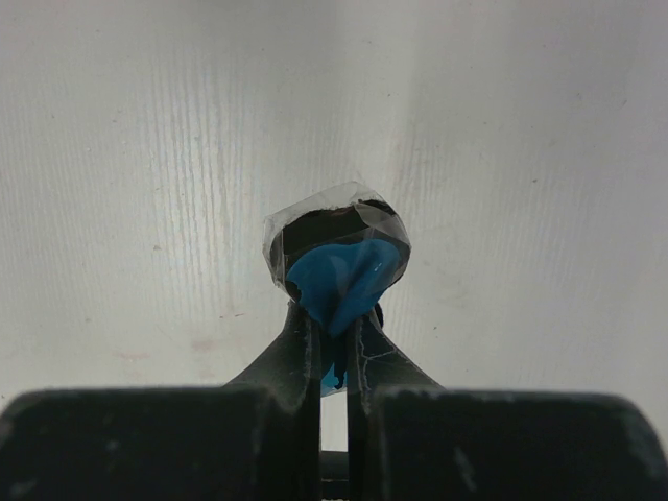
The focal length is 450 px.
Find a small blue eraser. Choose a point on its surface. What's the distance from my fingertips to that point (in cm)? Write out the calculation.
Where the fingertips would meet: at (336, 303), depth ≈ 15.0 cm
Small blue eraser: at (343, 276), depth ≈ 11.2 cm
Forward = object depth - fingertip depth = 11.2 - 15.0 = -3.8 cm
Right of the fingertips ≈ 0.2 cm
Down from the fingertips ≈ -1.1 cm
Straight-line distance = sqrt(forward^2 + right^2 + down^2) = sqrt((-3.8)^2 + 0.2^2 + (-1.1)^2) = 4.0 cm
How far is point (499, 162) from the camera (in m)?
0.26
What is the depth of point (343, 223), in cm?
11.2
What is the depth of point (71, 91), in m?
0.24
